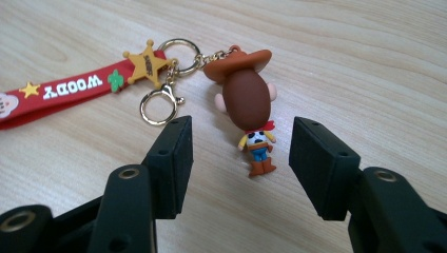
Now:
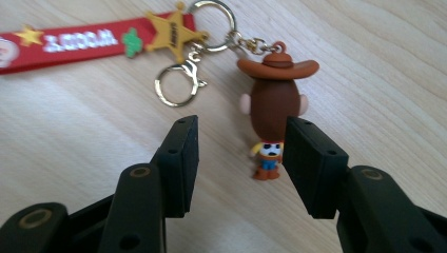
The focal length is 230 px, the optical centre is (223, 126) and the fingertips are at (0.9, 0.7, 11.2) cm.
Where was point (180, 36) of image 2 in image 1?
[154, 65]
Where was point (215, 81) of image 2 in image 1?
[192, 97]
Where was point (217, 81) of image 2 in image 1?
[194, 97]
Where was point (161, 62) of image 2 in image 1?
[143, 92]
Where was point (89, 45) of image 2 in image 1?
[79, 89]
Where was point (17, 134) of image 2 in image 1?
[12, 181]
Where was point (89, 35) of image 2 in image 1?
[78, 82]
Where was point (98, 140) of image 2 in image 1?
[91, 171]
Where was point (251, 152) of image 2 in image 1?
[239, 146]
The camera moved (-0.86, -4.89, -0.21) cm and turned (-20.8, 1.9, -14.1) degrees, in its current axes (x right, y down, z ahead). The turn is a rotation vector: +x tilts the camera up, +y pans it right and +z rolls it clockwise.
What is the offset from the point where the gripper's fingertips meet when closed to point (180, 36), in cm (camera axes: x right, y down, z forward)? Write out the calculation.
Match in image 1: (154, 65)
Lens distortion: small
Without the rotation = (154, 65) rotated by (20.8, -1.9, 14.1) degrees = (163, -61)
Shift in y = -61 - 36 = -97 px
Pixels from centre = -61 - 126 = -187 px
Depth = (focal length × move down - pixels from centre × move ahead) / shift = (230 × (-4.89) - (-187) × (-0.21)) / (-97) = (-1124.7 - 39.27) / (-97) = -1163.97 / (-97) = 12.0 cm
Right of the camera = (x - centre x) × depth / focal length = (180 - 223) × 12.0 / 230 = -2.2 cm
Down from the camera = (y - centre y) × depth / focal length = (36 - 126) × 12.0 / 230 = -4.7 cm
Offset = (right, down, depth) - fingertips = (-2.2, -4.7, 12.0) - (0.9, 0.7, 11.2) = (-3.1, -5.4, 0.8) cm
If I closed now, would that point be between the fingertips? no
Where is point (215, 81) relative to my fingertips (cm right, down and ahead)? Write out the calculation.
Match in image 1: (192, 97)
Lens distortion: small
Without the rotation = (192, 97) rotated by (20.8, -1.9, 14.1) degrees = (200, -5)
Shift in y = -5 - 81 = -86 px
Pixels from centre = -5 - 126 = -131 px
Depth = (focal length × move down - pixels from centre × move ahead) / shift = (230 × (-4.89) - (-131) × (-0.21)) / (-86) = (-1124.7 - 27.51) / (-86) = -1152.21 / (-86) = 13.4 cm
Right of the camera = (x - centre x) × depth / focal length = (215 - 223) × 13.4 / 230 = -0.5 cm
Down from the camera = (y - centre y) × depth / focal length = (81 - 126) × 13.4 / 230 = -2.6 cm
Offset = (right, down, depth) - fingertips = (-0.5, -2.6, 13.4) - (0.9, 0.7, 11.2) = (-1.4, -3.3, 2.2) cm
If I closed now, would that point be between the fingertips? no
